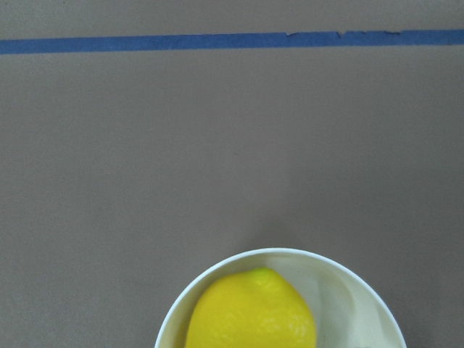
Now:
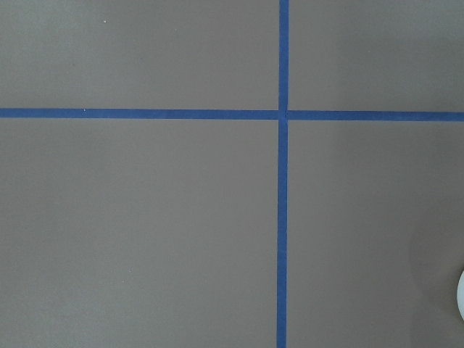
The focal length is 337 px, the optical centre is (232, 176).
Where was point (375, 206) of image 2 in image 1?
[69, 187]
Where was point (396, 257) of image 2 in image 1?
[101, 268]
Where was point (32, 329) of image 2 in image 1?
out of view
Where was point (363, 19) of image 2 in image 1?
out of view
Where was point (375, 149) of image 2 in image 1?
[72, 96]
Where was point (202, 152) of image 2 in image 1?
out of view
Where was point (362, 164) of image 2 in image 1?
[50, 121]
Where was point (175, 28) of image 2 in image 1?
out of view
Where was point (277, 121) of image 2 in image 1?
out of view
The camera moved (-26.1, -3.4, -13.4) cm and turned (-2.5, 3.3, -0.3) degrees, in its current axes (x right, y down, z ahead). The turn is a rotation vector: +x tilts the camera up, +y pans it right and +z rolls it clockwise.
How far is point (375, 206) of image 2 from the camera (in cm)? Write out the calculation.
In image 1: (69, 187)
Lens distortion: small
Without the rotation = (69, 187) rotated by (2.5, -3.3, 0.3) degrees = (44, 171)
Shift in x = 44 - 375 = -331 px
Pixels from centre = 44 - 232 = -188 px
Depth = (focal length · move right - pixels from centre · move ahead) / shift = (337 · (-26.1) - (-188) · (-13.4)) / (-331) = (-8795.7 - 2519.2) / (-331) = -11314.9 / (-331) = 34.2 cm
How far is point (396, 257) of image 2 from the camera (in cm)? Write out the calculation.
In image 1: (101, 268)
Lens distortion: small
Without the rotation = (101, 268) rotated by (2.5, -3.3, 0.3) degrees = (79, 254)
Shift in x = 79 - 396 = -317 px
Pixels from centre = 79 - 232 = -153 px
Depth = (focal length · move right - pixels from centre · move ahead) / shift = (337 · (-26.1) - (-153) · (-13.4)) / (-317) = (-8795.7 - 2050.2) / (-317) = -10845.9 / (-317) = 34.2 cm
